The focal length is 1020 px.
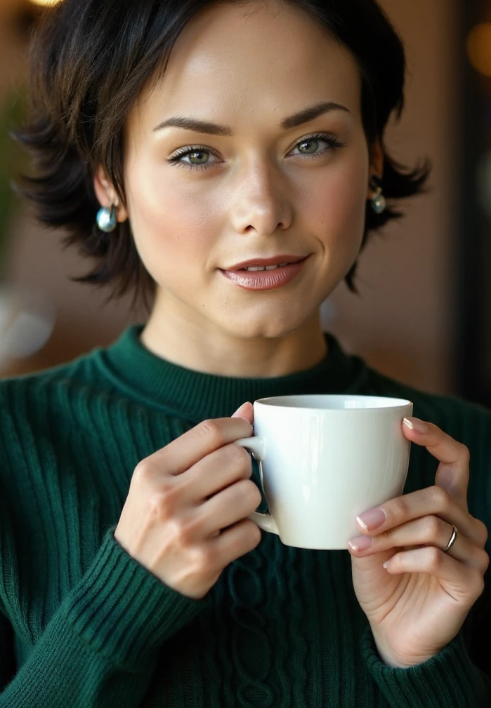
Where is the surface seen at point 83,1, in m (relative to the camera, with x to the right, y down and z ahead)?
(-0.18, -0.40, 1.14)

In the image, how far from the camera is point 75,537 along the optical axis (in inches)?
41.9

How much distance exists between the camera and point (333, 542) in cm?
86

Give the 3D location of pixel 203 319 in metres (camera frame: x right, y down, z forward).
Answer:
(-0.05, -0.04, 1.19)

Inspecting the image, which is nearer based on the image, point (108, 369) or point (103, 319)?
point (108, 369)

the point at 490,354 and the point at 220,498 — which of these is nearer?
the point at 220,498

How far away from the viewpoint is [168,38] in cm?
104

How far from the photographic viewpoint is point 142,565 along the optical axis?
0.89 m

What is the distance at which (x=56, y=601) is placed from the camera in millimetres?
1029

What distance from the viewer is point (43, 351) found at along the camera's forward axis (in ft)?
11.6

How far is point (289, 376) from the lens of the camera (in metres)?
1.22

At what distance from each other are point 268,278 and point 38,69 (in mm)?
453

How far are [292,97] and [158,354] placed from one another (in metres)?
0.38

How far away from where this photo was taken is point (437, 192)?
160 inches

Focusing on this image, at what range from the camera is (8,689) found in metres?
0.94

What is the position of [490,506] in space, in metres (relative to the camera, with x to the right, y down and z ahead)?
(0.28, 0.18, 1.20)

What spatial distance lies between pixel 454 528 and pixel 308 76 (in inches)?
18.7

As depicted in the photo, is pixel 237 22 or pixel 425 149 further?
pixel 425 149

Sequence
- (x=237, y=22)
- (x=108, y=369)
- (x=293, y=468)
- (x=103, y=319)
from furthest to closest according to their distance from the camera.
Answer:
(x=103, y=319)
(x=108, y=369)
(x=237, y=22)
(x=293, y=468)

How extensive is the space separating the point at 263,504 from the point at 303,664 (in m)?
0.16

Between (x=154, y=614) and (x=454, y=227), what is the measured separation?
341 cm

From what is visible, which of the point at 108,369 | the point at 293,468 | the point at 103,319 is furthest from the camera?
the point at 103,319

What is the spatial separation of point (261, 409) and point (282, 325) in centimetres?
22
